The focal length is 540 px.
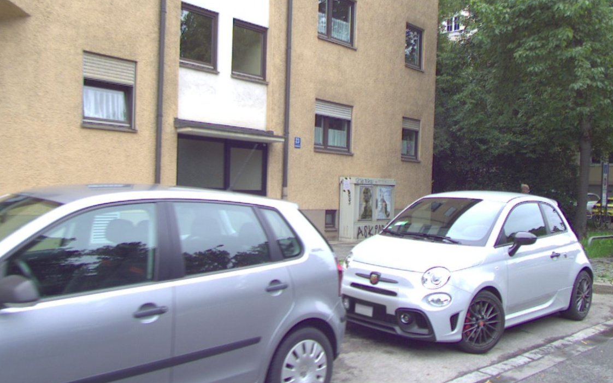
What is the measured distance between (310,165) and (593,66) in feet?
20.6

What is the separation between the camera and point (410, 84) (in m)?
16.8

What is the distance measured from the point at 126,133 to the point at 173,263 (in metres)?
6.14

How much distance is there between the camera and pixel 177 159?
35.1ft

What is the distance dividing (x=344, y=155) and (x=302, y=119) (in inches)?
72.8

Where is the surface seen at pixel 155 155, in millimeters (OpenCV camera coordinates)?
(-2913, -671, 10317)

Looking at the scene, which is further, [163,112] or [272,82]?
[272,82]

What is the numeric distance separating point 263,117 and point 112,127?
12.6ft

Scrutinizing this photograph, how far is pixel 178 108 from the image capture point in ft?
35.0

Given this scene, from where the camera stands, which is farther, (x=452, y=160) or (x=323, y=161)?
(x=452, y=160)

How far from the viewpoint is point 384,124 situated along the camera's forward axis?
15897mm

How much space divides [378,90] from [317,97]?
2.58 m

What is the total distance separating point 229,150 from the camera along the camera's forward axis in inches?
464

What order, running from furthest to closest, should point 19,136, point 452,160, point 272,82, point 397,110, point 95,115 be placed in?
point 452,160
point 397,110
point 272,82
point 95,115
point 19,136

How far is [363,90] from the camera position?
594 inches

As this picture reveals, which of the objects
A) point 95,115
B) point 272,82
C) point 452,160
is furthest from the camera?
point 452,160

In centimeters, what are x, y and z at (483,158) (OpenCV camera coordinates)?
(755, -138, 2374)

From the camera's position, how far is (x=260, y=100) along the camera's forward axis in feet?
40.9

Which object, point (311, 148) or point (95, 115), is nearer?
point (95, 115)

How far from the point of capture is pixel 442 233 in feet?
18.7

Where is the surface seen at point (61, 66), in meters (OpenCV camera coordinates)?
(-4.14, -2.03, 8.95)

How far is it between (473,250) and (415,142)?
12453 millimetres

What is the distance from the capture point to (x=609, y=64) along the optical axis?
11040mm
